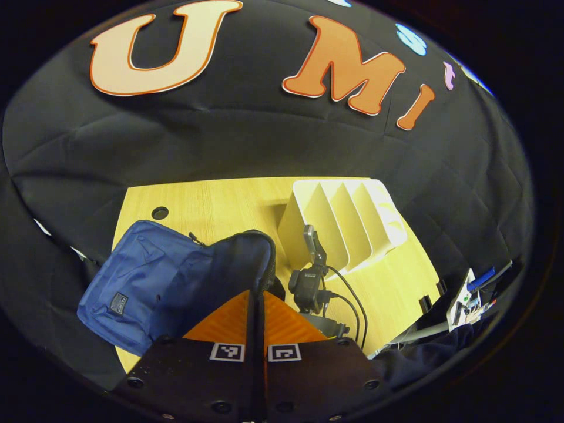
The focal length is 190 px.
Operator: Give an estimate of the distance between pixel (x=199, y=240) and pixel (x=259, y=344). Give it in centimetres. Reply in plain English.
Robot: The actual distance between pixel (x=199, y=240) and pixel (x=259, y=344) is close to 45.2 centimetres.
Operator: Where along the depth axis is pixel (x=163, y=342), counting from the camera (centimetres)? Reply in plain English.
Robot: Along the camera's viewing axis, pixel (x=163, y=342) is 5.3 centimetres out.
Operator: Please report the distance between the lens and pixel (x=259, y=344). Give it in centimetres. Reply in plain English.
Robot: Relative to the camera, pixel (x=259, y=344) sits at a depth of 7.0 centimetres.
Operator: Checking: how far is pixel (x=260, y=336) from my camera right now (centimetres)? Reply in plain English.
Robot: Along the camera's viewing axis, pixel (x=260, y=336) is 7.7 centimetres out.
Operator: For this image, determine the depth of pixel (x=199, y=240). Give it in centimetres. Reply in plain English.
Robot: Pixel (x=199, y=240) sits 46.8 centimetres from the camera.
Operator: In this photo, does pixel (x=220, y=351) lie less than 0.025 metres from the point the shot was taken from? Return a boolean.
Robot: False
